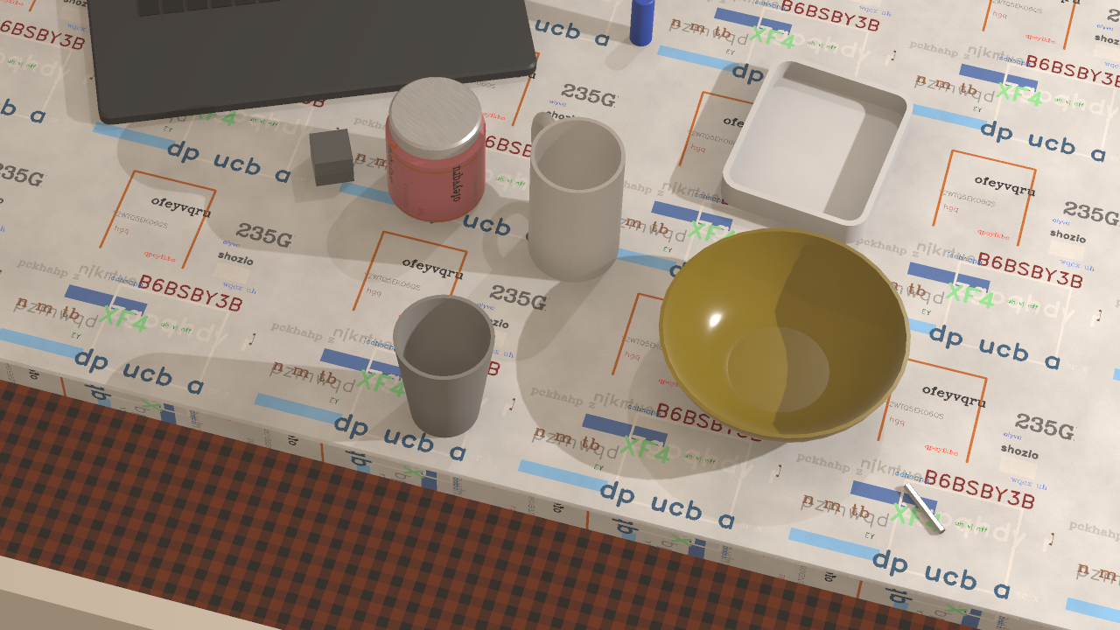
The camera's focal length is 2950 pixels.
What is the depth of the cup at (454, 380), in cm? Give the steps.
Real size ≈ 10.3 cm
Edge pixels: (433, 296), (467, 429)
Size in pixels = √((467 − 433)² + (429 − 296)²) = 137 px
Distance = focal length × real size ÷ size in pixels = 2950 × 10.3 ÷ 137 = 221.8 cm
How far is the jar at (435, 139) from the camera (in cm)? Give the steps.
Real size ≈ 11.0 cm
Edge pixels: (435, 77), (435, 221)
Size in pixels = 221 − 77 = 144 px
Distance = focal length × real size ÷ size in pixels = 2950 × 11.0 ÷ 144 = 225.3 cm
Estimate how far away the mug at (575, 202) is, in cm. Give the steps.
Real size ≈ 12.8 cm
Edge pixels: (573, 282), (579, 117)
Size in pixels = √((579 − 573)² + (282 − 117)²) = 165 px
Distance = focal length × real size ÷ size in pixels = 2950 × 12.8 ÷ 165 = 228.8 cm
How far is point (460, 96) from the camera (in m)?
2.19
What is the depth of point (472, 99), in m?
2.19
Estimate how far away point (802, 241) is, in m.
2.18
